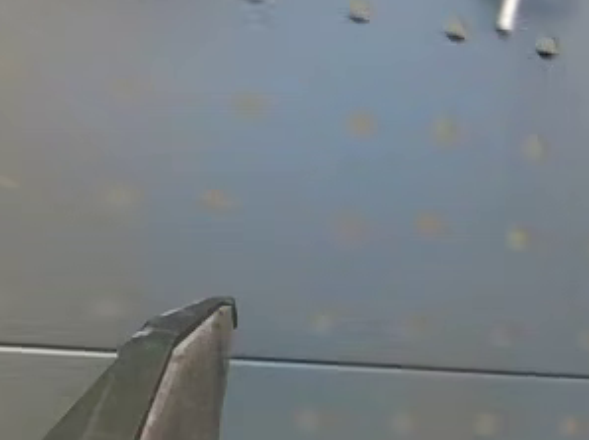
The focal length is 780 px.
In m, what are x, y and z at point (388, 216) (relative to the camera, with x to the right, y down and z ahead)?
(0.023, -0.001, 0.194)

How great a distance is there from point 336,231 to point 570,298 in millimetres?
67

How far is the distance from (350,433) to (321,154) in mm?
70

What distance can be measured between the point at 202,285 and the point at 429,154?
6.4 cm

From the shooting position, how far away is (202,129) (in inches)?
7.31

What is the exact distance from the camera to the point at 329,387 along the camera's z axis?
193 mm

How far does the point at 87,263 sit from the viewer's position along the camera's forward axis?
18.3cm

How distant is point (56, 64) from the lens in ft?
0.59

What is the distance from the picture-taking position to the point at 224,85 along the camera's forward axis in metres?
0.19

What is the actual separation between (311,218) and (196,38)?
0.05m

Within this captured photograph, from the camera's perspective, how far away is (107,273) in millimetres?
184

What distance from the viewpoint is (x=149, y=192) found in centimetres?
18.4

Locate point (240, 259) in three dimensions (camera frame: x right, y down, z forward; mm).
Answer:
(-12, 10, 188)

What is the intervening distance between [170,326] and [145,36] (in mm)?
91

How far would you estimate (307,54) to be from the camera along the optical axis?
0.19m

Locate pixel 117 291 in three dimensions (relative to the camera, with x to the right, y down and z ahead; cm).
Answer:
(-4.0, 1.7, 18.4)

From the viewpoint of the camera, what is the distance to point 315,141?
0.623ft
